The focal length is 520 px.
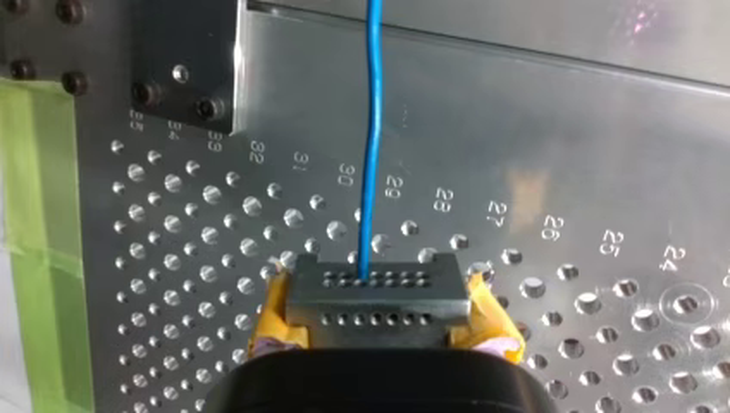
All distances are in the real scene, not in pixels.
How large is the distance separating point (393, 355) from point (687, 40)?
0.137 m

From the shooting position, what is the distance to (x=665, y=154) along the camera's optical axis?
166 mm

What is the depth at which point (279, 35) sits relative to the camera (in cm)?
19.5

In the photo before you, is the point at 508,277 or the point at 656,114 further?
the point at 508,277

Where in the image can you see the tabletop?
[551,110]

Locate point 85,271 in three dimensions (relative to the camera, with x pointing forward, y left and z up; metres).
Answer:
(0.272, 0.147, -0.026)

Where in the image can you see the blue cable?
(372, 155)

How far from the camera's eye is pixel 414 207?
200 mm

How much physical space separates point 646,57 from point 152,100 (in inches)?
7.17

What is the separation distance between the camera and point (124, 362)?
0.938 feet

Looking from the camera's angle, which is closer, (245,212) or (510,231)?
(510,231)

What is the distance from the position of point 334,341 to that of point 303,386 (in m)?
0.039

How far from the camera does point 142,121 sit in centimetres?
22.8

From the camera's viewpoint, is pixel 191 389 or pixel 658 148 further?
pixel 191 389

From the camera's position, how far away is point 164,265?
253 millimetres

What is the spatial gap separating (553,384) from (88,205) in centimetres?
22.8

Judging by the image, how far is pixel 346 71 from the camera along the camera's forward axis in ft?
0.627

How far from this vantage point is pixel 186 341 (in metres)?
0.265

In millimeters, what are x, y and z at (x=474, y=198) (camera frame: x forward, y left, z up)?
(192, -40, 8)
